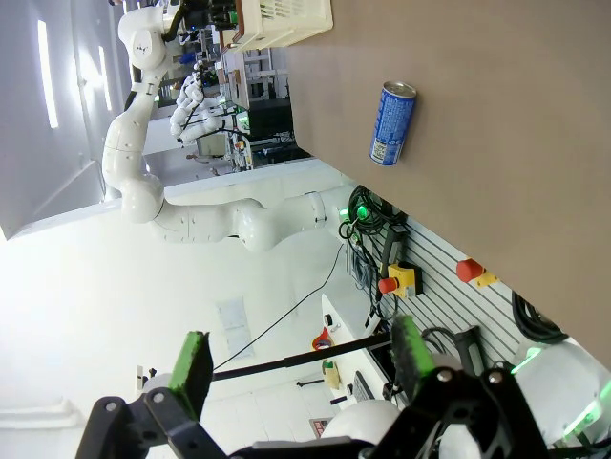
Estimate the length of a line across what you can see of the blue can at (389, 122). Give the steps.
Real size ≈ 5.0 cm
Edges: (376, 120), (408, 127)
Apparent size = sqrt((408 - 376)^2 + (127 - 120)^2) = 33 px
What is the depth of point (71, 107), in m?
2.855
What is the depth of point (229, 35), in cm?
87.2
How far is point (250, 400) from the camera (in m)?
2.593
